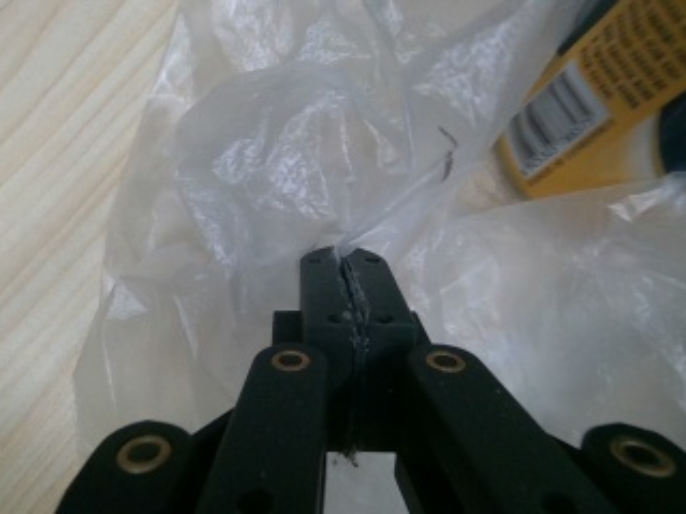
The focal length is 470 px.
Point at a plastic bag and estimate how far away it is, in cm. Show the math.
Position in the image: (331, 106)
Opposite edges: (131, 165), (439, 258)
Apparent size = √((439 − 131)² + (258 − 165)²) = 322 px
Physical size ≈ 9.5 cm
Distance from the camera = focal length × physical size ÷ apparent size = 470 × 9.5 ÷ 322 = 13.9 cm
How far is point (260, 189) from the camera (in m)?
0.12
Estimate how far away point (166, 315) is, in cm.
13.0
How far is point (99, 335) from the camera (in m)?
0.13
